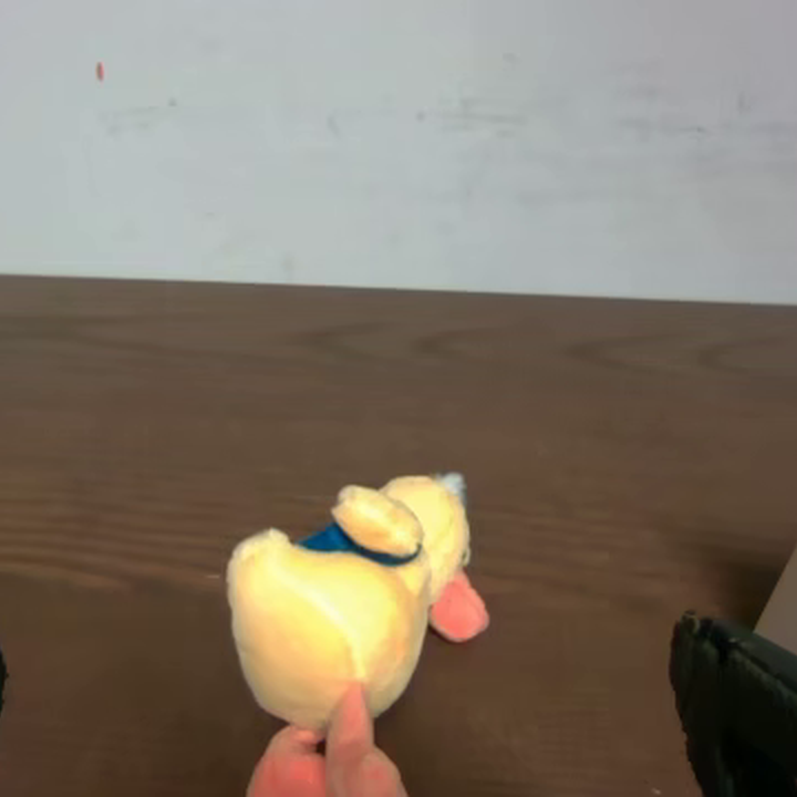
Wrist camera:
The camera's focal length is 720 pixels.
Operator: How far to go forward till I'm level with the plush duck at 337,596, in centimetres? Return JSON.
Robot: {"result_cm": 11.3}
